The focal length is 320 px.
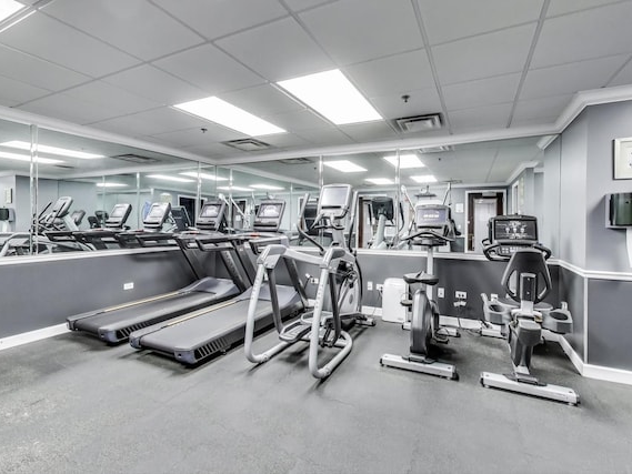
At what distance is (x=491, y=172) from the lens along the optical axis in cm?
708

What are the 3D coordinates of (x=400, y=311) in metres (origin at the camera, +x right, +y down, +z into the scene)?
(1.19, 1.05, 4.48)

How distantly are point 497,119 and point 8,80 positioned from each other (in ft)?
16.9

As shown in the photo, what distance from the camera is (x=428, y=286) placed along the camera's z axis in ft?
13.0

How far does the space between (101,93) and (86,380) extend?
2.78 m

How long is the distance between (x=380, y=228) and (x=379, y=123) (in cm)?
187

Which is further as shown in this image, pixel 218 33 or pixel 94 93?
pixel 94 93

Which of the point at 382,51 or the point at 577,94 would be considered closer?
the point at 382,51

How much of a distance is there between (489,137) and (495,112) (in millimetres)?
756

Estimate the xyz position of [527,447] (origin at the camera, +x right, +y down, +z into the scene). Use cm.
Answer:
(132, 132, 199)

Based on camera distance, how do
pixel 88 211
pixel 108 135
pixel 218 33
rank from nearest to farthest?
pixel 218 33 < pixel 108 135 < pixel 88 211

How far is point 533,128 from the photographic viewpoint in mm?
4056

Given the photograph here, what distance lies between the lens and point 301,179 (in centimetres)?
820

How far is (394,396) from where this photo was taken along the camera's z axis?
8.42 feet

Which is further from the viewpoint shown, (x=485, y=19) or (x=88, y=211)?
(x=88, y=211)

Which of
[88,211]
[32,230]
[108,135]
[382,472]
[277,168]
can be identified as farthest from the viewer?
[88,211]

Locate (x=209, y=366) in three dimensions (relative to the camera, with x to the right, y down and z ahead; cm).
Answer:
(-104, 126, 307)

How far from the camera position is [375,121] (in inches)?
158

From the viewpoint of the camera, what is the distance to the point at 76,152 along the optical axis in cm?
590

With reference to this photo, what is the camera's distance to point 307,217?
4867mm

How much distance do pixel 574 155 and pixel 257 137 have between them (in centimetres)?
394

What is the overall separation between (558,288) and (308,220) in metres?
3.37

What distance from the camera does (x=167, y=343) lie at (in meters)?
3.12
